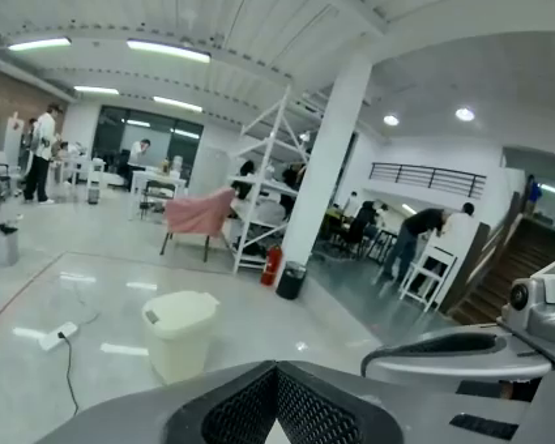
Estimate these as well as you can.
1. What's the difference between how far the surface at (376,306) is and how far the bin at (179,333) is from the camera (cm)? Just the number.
99
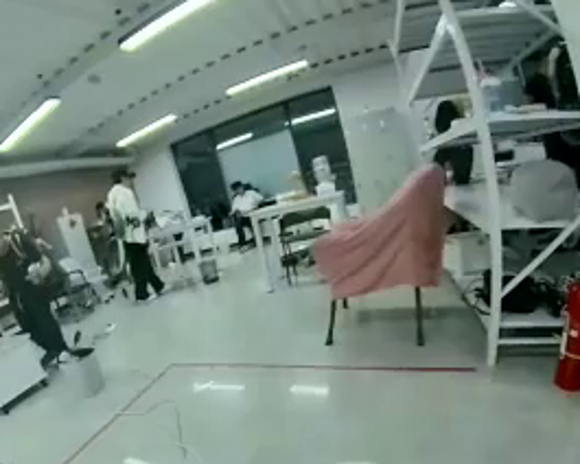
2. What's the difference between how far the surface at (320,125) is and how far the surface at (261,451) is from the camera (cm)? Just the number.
515
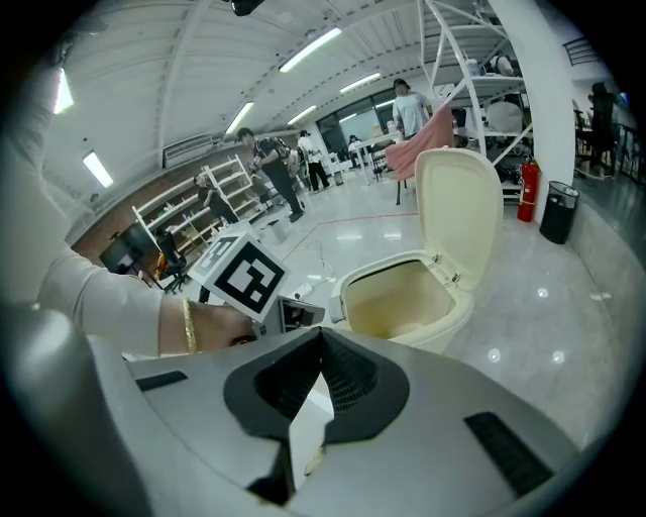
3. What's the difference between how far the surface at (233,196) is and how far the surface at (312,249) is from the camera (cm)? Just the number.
227
